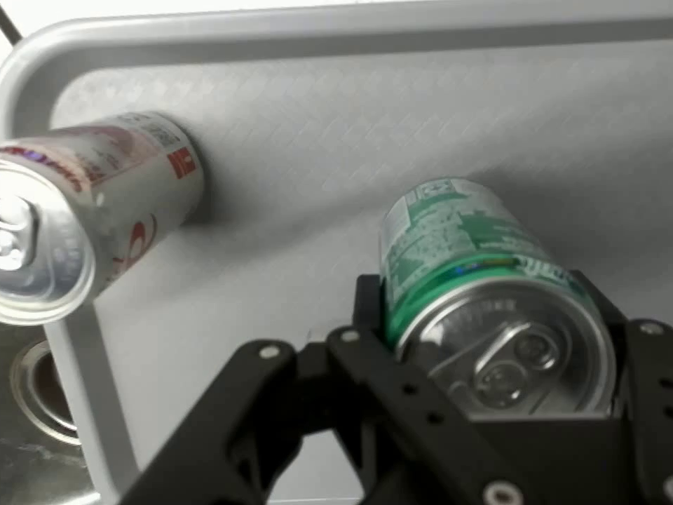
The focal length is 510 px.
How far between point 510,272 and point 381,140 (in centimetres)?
13.7

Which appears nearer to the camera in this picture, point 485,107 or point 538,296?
point 538,296

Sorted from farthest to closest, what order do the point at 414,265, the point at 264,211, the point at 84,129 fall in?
the point at 264,211 → the point at 84,129 → the point at 414,265

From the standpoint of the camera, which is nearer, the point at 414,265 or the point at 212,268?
the point at 414,265

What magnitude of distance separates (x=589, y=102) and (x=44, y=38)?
0.801ft

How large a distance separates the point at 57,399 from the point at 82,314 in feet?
0.887

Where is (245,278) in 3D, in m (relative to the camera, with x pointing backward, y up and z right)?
(-0.280, -0.014, -0.048)

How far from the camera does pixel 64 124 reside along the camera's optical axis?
0.841 feet

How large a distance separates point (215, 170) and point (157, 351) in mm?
114

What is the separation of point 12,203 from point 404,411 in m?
0.135

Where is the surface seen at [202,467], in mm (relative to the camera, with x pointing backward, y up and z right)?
(-84, -34, -21)

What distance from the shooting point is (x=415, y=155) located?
24.8 centimetres

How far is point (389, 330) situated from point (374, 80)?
0.143 m

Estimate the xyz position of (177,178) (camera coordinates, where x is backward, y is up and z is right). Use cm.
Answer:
(-22.2, 3.1, -6.7)

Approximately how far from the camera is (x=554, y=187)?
24.8 cm

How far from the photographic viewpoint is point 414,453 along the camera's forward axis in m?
0.081

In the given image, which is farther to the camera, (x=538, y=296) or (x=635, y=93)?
(x=635, y=93)

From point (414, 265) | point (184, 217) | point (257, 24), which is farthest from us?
point (184, 217)

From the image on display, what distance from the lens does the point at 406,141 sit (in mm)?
246

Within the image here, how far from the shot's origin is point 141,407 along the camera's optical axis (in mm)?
317

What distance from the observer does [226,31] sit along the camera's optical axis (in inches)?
8.70

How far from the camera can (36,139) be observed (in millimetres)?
173

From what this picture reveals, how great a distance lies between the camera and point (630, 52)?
0.730ft
